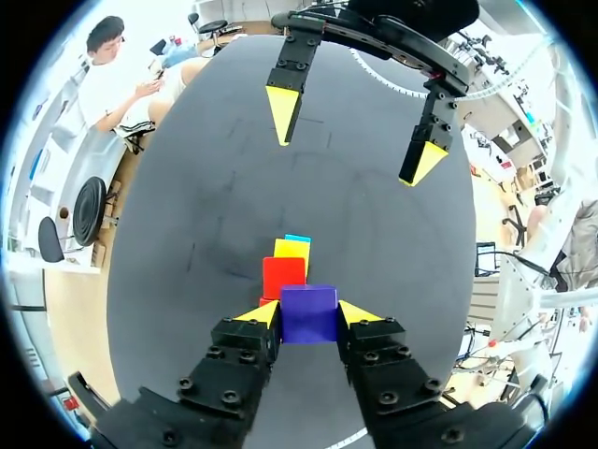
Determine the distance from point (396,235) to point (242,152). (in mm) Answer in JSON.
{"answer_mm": 270}
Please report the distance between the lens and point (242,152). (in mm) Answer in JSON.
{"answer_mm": 279}
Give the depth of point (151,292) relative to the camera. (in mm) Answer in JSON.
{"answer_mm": 221}
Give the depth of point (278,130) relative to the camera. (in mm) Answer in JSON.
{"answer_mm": 112}
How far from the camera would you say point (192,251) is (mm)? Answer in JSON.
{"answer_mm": 243}
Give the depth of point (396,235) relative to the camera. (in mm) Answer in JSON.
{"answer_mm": 279}
